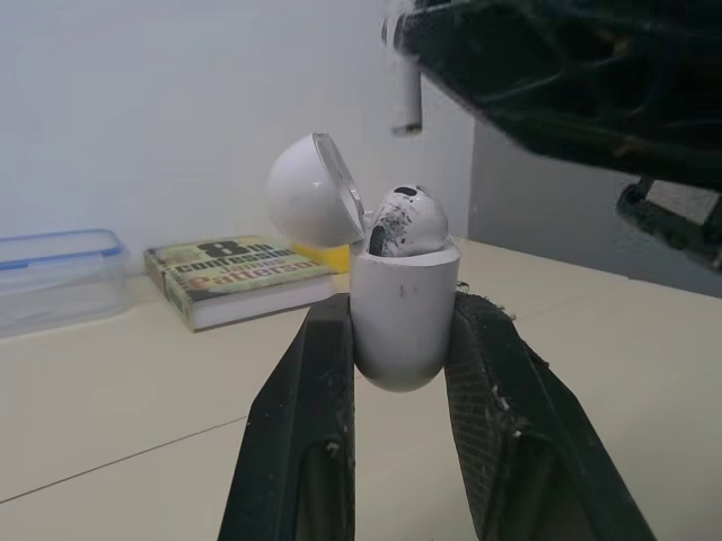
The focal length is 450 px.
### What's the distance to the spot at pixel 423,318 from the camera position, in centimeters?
About 7.9 cm

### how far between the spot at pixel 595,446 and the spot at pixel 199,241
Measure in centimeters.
About 62.8 cm

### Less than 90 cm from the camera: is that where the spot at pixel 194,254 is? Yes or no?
Yes

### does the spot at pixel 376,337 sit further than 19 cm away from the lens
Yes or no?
No

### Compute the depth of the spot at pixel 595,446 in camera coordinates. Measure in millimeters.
About 59 mm

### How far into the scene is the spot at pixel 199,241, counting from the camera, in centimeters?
About 62.6 cm

